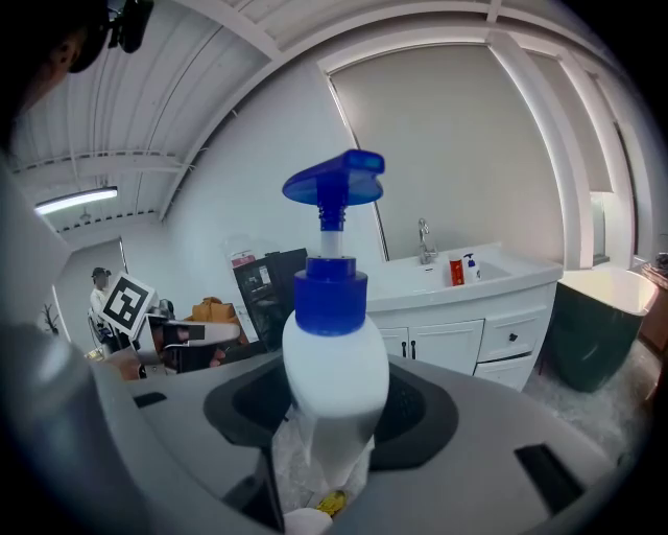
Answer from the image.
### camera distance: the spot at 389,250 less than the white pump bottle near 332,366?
no

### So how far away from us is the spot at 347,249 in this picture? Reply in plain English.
Depth: 106.5 centimeters.

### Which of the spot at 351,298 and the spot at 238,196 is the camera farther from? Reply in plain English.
The spot at 238,196 lies farther out.

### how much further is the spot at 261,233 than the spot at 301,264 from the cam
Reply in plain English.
It's 25.1 centimeters farther away.

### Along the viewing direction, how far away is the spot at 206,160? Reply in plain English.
It's roughly 143.5 centimeters from the lens.

